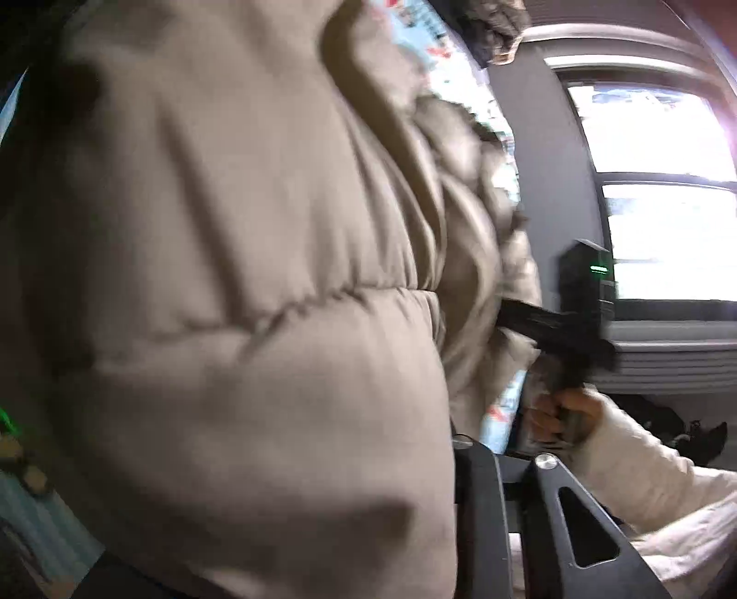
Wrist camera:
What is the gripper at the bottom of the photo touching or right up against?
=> A tan puffy padded item
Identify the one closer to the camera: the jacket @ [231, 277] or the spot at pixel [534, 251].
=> The jacket @ [231, 277], by the look of it.
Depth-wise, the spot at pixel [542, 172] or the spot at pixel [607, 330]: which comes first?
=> The spot at pixel [607, 330] is closer to the camera.
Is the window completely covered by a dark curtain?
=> No, it's uncovered and bright.
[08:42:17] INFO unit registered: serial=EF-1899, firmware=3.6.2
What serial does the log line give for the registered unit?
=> EF-1899
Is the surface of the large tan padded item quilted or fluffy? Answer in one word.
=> Quilted
